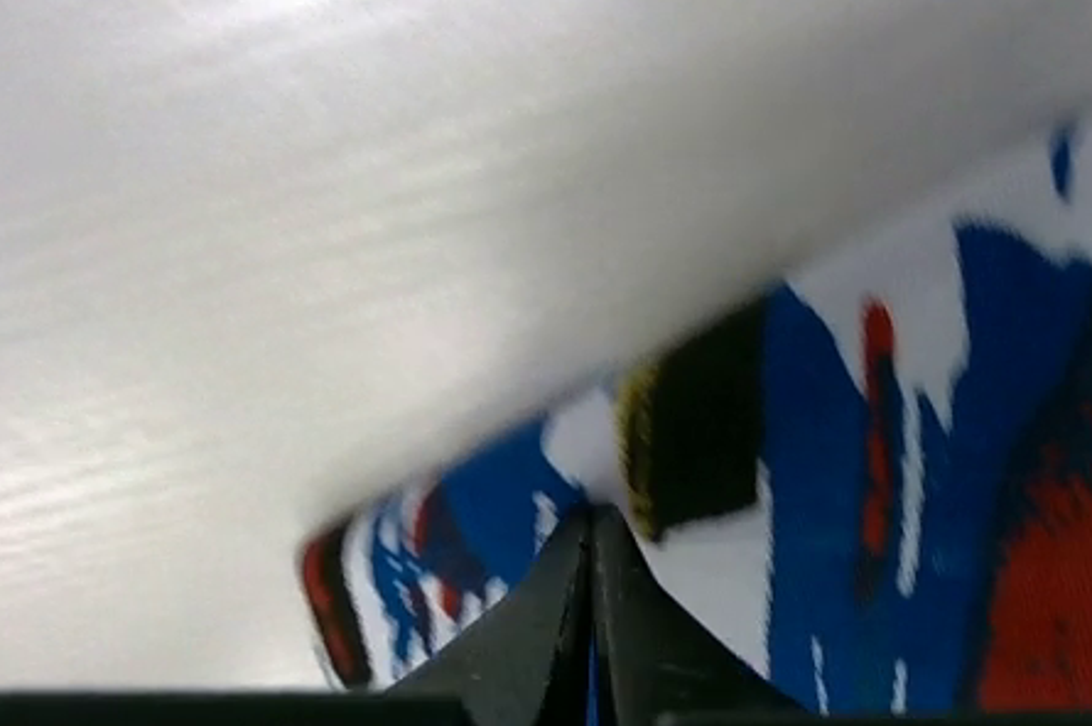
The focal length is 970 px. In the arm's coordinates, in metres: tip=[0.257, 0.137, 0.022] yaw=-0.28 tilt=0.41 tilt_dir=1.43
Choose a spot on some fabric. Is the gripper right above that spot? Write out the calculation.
Fabric: pixel (1024, 454)
Where the gripper would land: (586, 496)
Gap right in the picture ~ 0.068 m
Gap up in the picture ~ 0.010 m
Picture right, in the arm's axes = (cos(yaw), sin(yaw)) = (cos(-0.28), sin(-0.28)) = (0.961, -0.276)
Picture up, in the arm's axes = (-sin(yaw), cos(yaw)) = (0.276, 0.961)
Move = gap right * picture right + gap up * picture up = 0.068 * (0.961, -0.276) + 0.010 * (0.276, 0.961) = (0.068, -0.009) m
New position = tip + move = (0.257, 0.137) + (0.068, -0.009) = (0.325, 0.128) m
Length of the move = sqrt(0.068**2 + (-0.009)**2) = 0.069 m
Lined up (within 0.02 m)? 0.069 >= 0.02, so no
